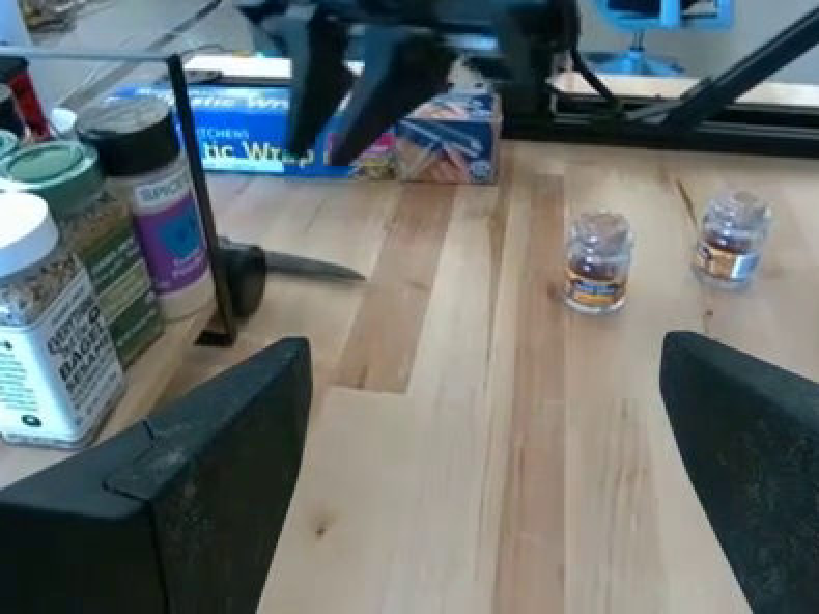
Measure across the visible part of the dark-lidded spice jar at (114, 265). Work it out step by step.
Real size ~ 10.8 cm
Edges: (28, 148), (162, 330)
Size in pixels = sqrt((162 - 28)**2 + (330 - 148)**2) = 226 px
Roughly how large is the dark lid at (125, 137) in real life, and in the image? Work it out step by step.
Real size ~ 3.5 cm
Edges: (93, 146), (172, 126)
Size in pixels = sqrt((172 - 93)**2 + (146 - 126)**2) = 81 px
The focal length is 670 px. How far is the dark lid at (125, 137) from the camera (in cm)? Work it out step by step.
Distance from the camera = focal length * real size / size in pixels = 670 * 3.5 / 81 = 29.0 cm
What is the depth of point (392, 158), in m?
0.56
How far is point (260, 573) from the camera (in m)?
0.08
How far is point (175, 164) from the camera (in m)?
0.32
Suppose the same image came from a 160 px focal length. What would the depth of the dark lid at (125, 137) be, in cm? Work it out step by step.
Distance from the camera = focal length * real size / size in pixels = 160 * 3.5 / 81 = 6.9 cm
